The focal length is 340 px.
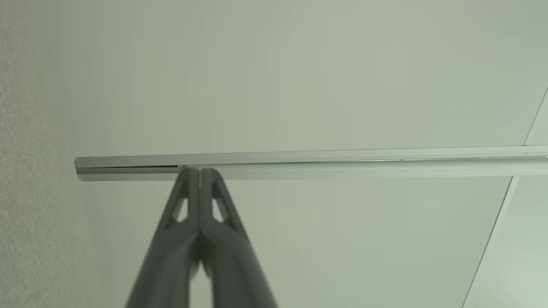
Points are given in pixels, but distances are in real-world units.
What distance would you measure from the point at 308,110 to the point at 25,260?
1.933ft

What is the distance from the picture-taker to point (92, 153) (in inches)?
27.54

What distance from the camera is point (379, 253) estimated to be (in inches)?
36.07

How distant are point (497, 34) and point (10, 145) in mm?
817

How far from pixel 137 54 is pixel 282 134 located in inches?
13.58

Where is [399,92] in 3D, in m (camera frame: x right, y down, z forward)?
(0.250, -0.127, 0.745)

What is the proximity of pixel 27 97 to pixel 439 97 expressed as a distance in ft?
2.421

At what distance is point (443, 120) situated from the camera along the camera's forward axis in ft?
2.570

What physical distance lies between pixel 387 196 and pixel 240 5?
541 millimetres

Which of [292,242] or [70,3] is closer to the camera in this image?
[70,3]

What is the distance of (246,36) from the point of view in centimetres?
65.2

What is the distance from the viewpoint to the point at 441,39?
2.312 feet

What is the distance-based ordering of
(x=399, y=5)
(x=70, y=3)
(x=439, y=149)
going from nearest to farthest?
(x=70, y=3) → (x=399, y=5) → (x=439, y=149)

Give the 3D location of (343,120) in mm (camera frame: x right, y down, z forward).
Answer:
(145, -72, 758)

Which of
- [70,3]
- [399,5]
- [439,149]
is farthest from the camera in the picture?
[439,149]

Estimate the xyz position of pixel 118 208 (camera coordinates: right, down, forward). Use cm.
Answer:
(-37.3, 13.1, 77.4)

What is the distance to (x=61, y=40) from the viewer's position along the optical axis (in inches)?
23.14

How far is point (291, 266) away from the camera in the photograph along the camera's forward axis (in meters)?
0.908

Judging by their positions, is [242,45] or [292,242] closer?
[242,45]

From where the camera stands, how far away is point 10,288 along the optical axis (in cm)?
22.9

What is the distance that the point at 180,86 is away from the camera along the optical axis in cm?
67.2

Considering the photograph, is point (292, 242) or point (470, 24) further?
point (292, 242)

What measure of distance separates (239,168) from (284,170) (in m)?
0.101
